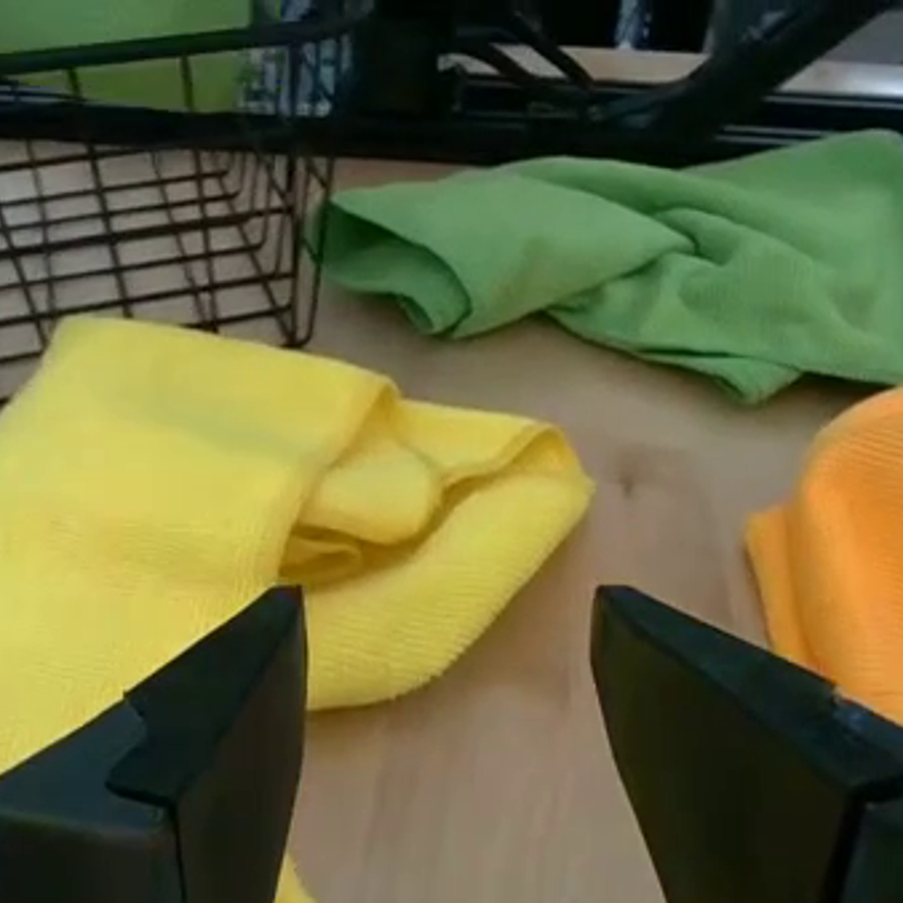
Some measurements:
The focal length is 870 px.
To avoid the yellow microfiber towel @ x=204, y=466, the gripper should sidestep right.
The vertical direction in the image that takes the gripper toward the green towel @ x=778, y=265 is up.
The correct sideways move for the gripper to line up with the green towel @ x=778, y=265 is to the right.
